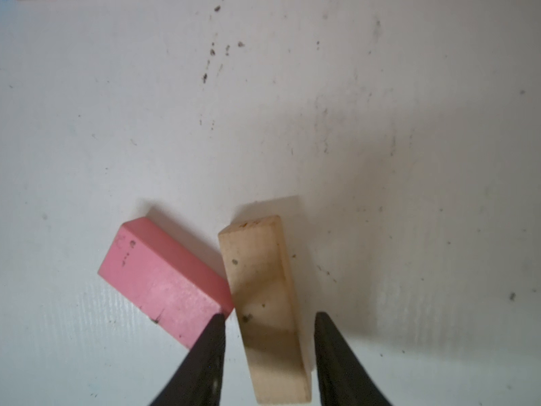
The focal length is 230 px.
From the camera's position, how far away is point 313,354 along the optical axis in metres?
0.116

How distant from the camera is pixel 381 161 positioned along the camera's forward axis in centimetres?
9.8

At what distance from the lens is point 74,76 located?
0.108m

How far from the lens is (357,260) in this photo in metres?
0.107

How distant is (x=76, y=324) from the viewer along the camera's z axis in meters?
0.129

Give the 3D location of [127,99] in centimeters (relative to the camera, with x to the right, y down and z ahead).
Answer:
(-6.8, -4.6, 10.6)

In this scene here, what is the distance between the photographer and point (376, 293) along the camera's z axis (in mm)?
108

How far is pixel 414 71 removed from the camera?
0.092 meters

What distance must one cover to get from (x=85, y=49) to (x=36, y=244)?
101 mm

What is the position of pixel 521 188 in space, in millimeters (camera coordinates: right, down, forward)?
(101, -5, 93)

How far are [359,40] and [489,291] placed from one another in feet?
0.374

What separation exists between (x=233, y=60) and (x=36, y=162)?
115 mm

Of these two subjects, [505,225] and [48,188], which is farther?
[48,188]

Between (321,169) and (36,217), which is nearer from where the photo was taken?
(321,169)

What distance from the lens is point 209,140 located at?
0.343ft

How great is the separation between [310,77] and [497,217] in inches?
3.73

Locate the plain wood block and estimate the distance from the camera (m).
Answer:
[263,298], 0.092 m

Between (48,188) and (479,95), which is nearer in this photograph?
(479,95)
